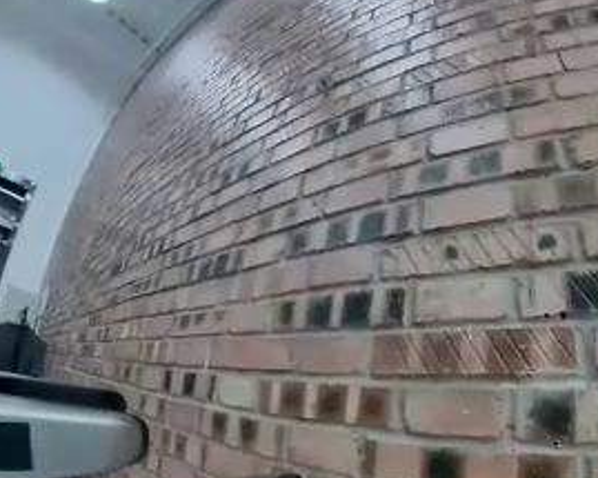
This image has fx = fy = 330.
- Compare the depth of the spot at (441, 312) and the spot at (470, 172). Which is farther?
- The spot at (470, 172)
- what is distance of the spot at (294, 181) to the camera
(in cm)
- 66.9 cm
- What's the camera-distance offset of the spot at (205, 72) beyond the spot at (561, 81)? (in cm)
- 145.1 cm
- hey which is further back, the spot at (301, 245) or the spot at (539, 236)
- The spot at (301, 245)
